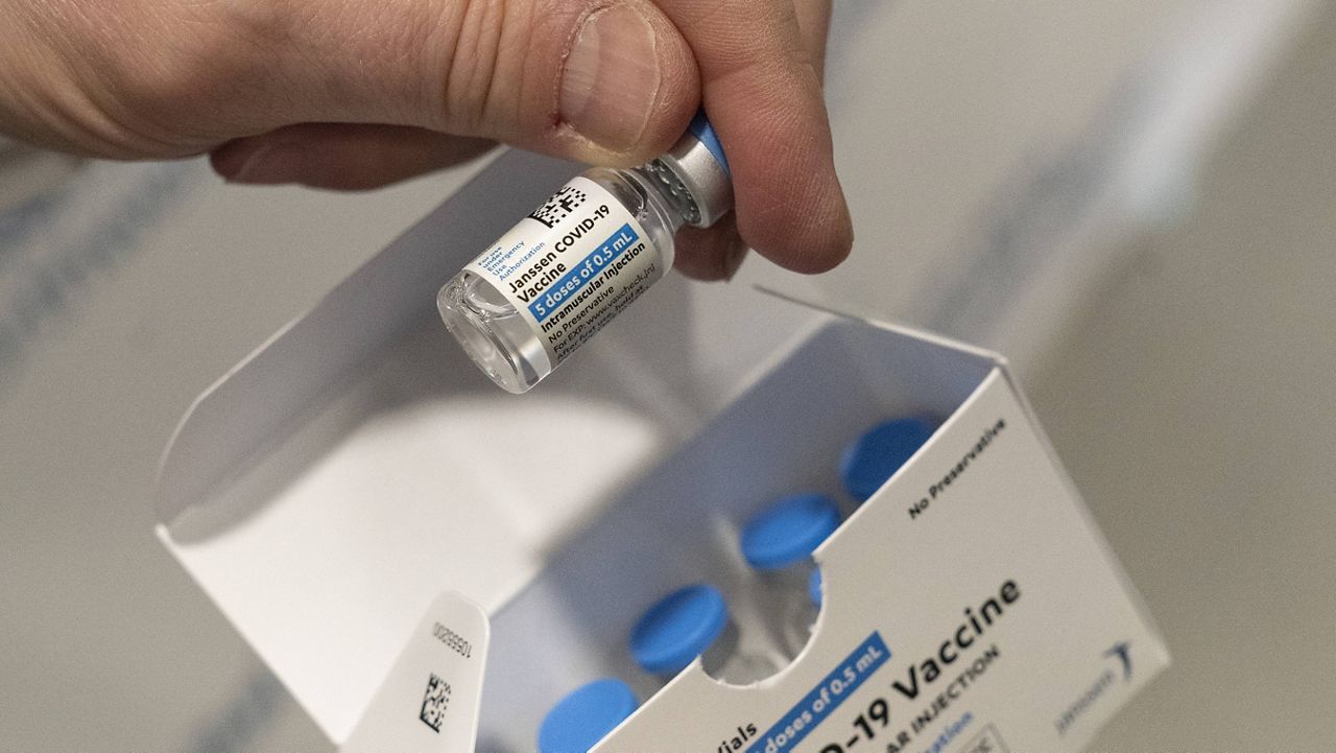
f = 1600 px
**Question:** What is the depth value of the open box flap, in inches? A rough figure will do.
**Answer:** Roughly 9 inches from the viewpoint.

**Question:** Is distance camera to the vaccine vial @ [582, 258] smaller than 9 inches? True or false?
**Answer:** True

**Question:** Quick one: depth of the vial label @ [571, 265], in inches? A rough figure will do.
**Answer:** That's 7 inches.

